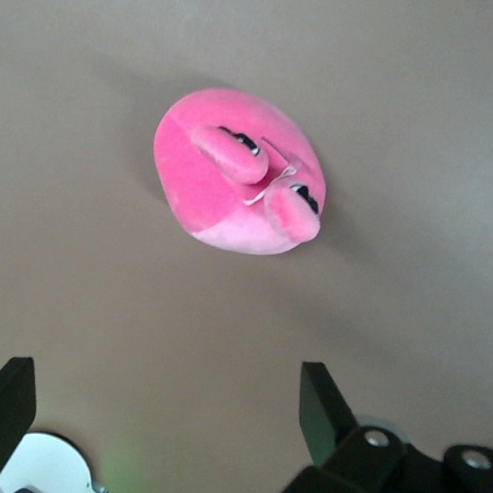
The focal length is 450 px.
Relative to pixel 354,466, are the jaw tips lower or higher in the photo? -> higher
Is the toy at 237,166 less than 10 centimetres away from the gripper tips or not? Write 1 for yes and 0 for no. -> 0
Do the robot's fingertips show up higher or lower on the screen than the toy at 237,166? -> lower
